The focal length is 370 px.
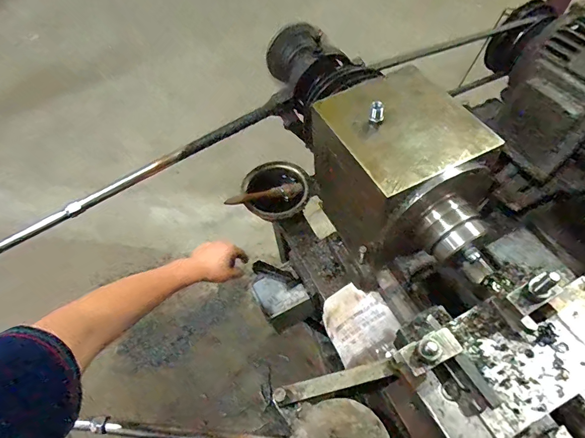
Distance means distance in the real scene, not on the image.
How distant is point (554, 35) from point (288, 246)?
0.542 metres

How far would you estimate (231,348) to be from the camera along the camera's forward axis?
1.318 metres

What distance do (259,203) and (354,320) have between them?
0.275 metres

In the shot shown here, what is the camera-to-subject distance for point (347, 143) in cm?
42.0

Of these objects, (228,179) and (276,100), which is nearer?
(276,100)

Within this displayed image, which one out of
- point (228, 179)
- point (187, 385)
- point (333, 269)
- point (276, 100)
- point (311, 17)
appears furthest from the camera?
point (228, 179)

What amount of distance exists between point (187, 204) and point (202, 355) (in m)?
0.635

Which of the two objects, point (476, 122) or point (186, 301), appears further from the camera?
point (186, 301)

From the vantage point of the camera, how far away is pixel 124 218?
1446 mm

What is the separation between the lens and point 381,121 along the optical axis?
0.428 m

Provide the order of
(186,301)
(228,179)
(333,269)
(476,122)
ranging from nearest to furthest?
(476,122) → (333,269) → (186,301) → (228,179)

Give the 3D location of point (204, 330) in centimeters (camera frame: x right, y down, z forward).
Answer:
(-32.3, 40.9, 136.1)

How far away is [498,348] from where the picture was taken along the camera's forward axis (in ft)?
1.272

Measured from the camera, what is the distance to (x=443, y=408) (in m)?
0.361

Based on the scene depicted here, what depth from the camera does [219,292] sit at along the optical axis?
141.5 centimetres

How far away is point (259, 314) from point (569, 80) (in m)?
1.116

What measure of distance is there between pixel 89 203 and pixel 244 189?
0.863 feet

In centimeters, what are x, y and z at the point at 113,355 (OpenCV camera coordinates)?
(-61.1, 46.5, 126.8)

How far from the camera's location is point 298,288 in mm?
720

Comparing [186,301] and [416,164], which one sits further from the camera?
[186,301]

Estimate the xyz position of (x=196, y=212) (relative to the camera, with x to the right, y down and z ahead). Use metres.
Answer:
(-0.405, -0.029, 1.575)

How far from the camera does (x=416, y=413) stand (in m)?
0.393
